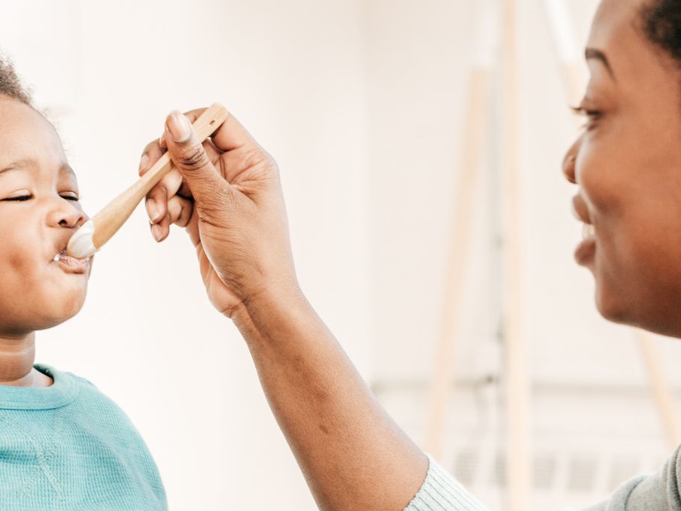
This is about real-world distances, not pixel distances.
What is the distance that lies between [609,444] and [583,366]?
196 millimetres

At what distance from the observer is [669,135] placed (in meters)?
0.88

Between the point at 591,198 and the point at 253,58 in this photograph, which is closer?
the point at 591,198

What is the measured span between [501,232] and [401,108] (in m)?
0.44

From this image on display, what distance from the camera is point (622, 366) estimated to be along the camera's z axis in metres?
3.56

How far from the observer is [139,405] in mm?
3146

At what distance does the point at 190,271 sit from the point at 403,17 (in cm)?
96

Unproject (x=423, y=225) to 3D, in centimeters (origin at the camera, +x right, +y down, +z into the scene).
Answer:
(21, -8, 381)

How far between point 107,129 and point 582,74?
987 mm

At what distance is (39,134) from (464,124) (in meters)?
2.33

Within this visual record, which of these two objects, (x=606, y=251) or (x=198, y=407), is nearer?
(x=606, y=251)

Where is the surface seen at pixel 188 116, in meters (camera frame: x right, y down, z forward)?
(-0.13, -0.12, 1.30)

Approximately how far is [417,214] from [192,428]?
89 centimetres

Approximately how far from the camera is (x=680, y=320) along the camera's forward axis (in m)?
0.93

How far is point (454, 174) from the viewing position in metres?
3.74

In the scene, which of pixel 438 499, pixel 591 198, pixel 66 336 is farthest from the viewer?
pixel 66 336

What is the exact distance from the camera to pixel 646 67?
898 millimetres

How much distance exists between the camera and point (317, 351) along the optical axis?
46.7 inches

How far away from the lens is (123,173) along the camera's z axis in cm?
310

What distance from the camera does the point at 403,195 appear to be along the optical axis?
12.6 ft

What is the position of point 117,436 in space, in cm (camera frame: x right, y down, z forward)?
(-19, 15, 125)

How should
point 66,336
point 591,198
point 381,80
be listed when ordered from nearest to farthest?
point 591,198 → point 66,336 → point 381,80
